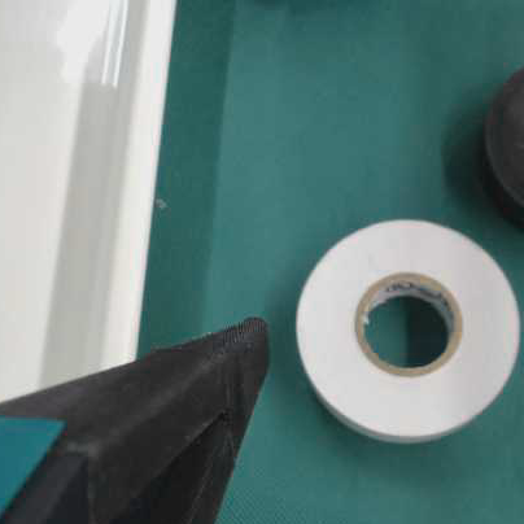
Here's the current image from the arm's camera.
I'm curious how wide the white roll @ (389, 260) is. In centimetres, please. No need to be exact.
It measures about 7 centimetres.
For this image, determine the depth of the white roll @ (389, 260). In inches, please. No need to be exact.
Somewhere near 11 inches.
